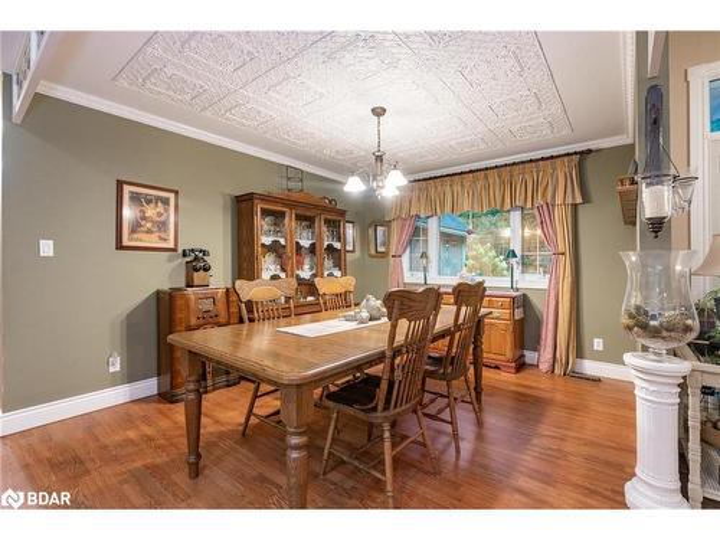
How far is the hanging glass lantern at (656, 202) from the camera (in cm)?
156.4
